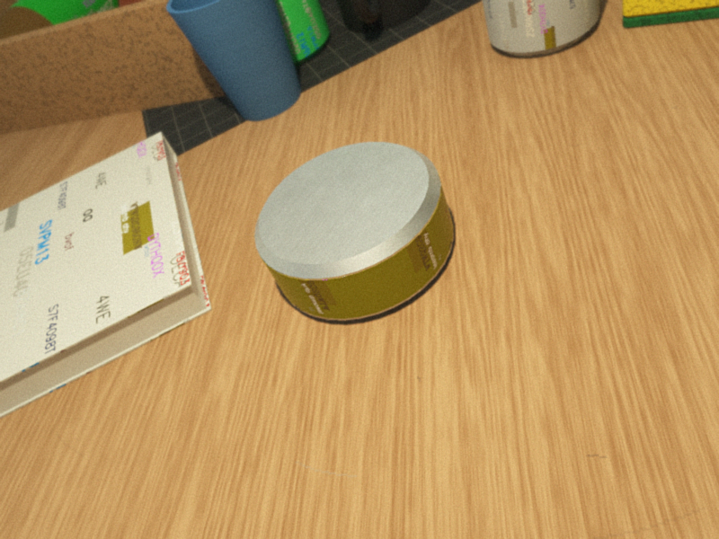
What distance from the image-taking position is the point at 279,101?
15.21 inches

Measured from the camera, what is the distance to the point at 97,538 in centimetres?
21.3

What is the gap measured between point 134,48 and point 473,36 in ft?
0.812

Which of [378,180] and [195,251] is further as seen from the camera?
[195,251]

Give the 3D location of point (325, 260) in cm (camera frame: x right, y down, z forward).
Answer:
(-1.3, -0.4, 22.3)

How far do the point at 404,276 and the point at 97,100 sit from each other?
372 mm

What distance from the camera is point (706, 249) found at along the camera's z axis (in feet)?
0.700

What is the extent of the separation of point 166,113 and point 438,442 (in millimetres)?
362

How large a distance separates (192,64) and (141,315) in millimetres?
236

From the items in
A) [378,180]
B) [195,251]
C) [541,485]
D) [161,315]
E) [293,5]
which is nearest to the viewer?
[541,485]

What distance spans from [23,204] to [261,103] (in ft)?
0.558

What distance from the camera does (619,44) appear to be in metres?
0.320

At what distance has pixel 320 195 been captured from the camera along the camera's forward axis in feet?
0.831

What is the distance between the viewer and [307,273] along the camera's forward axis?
0.740ft

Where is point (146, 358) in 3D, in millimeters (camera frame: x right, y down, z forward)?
(-100, 42, 270)

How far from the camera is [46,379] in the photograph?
272 mm

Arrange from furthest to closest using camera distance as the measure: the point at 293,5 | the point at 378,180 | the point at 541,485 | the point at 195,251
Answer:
the point at 293,5 > the point at 195,251 > the point at 378,180 > the point at 541,485

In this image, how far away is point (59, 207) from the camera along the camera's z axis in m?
0.359

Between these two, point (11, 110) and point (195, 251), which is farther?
point (11, 110)

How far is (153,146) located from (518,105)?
0.753 ft

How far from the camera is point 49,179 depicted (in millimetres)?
441

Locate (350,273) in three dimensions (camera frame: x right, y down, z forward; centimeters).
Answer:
(-0.3, 0.2, 22.0)

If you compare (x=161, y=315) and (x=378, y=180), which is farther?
(x=161, y=315)
